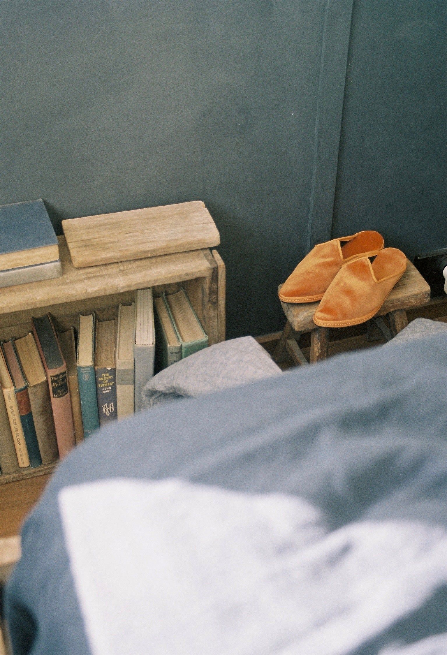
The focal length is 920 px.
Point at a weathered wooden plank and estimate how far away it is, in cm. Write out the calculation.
Position in the image: (140, 233)
Edges: (67, 242), (214, 224)
Size in pixels = √((214 − 67)² + (242 − 224)²) = 148 px
True size ≈ 23.4 cm
Depth = focal length × true size ÷ size in pixels = 920 × 23.4 ÷ 148 = 145.5 cm
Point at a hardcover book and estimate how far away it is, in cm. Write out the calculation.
Position in the image: (55, 382)
Edges: (43, 317), (68, 452)
Size in pixels = √((68 − 43)² + (452 − 317)²) = 137 px
True size ≈ 22.3 cm
Depth = focal length × true size ÷ size in pixels = 920 × 22.3 ÷ 137 = 149.8 cm
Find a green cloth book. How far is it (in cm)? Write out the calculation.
Position in the image: (86, 374)
Edges: (84, 316), (89, 436)
Size in pixels = √((89 − 84)² + (436 − 316)²) = 120 px
True size ≈ 19.5 cm
Depth = focal length × true size ÷ size in pixels = 920 × 19.5 ÷ 120 = 149.5 cm
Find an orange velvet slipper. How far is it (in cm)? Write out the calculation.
Position in the image: (327, 265)
Edges: (279, 298), (377, 232)
Size in pixels = √((377 − 279)² + (298 − 232)²) = 118 px
True size ≈ 20.1 cm
Depth = focal length × true size ÷ size in pixels = 920 × 20.1 ÷ 118 = 156.7 cm
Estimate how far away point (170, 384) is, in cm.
143.8
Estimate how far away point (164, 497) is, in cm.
96.3
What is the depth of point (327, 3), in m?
1.44
